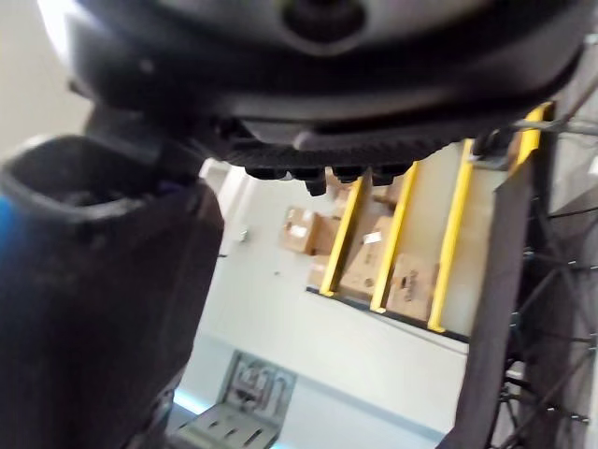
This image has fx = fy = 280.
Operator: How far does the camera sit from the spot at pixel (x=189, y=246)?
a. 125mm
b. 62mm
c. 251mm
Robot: b.
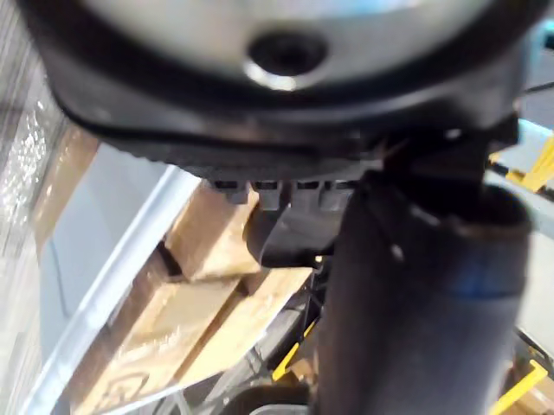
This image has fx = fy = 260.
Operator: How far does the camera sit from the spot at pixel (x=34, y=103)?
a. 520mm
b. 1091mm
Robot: a.
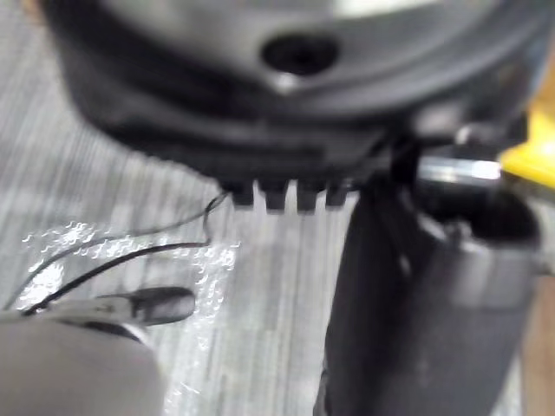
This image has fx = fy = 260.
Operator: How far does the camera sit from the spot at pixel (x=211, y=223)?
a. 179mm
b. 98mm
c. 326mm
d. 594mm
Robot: d.
